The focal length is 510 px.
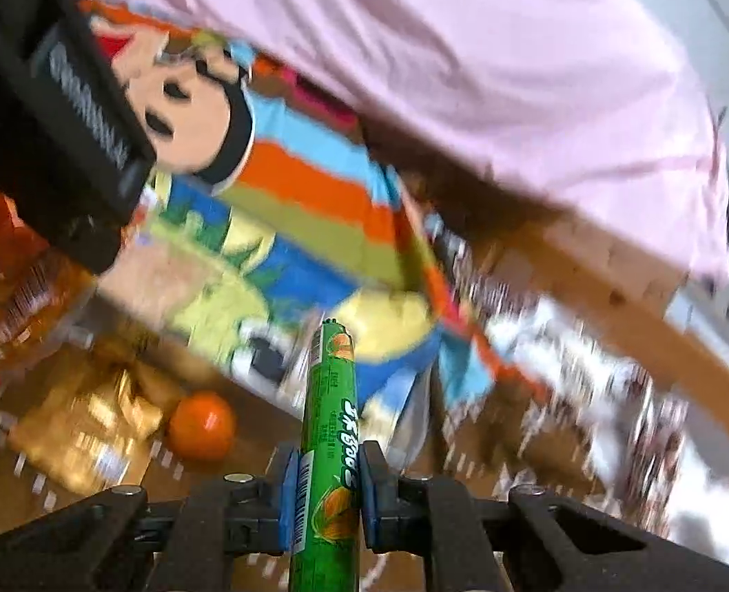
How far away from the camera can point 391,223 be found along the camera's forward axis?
0.709m

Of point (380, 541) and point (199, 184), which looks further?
point (199, 184)

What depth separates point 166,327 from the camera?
33.0 cm

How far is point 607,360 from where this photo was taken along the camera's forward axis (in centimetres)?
54.9

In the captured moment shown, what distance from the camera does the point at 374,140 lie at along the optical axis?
2.901 feet

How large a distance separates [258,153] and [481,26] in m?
0.453

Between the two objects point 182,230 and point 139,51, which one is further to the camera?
point 139,51

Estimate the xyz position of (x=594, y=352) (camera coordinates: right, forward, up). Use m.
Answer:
(0.272, 0.561, -0.063)

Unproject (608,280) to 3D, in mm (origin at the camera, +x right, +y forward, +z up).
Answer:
(341, 663, 26)

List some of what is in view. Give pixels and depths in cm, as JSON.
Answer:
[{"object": "orange", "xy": [202, 426], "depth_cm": 23.7}, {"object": "green snack stick", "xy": [328, 443], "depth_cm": 13.0}]

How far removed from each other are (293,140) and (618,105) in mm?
584

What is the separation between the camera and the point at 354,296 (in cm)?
50.7

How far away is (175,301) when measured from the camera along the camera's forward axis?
0.339m

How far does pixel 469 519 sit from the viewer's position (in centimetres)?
8.0

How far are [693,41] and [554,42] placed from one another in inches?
38.13

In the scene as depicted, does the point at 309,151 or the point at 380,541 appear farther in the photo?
the point at 309,151

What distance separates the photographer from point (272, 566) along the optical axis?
194mm

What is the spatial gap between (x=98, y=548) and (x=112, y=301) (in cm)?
23.5
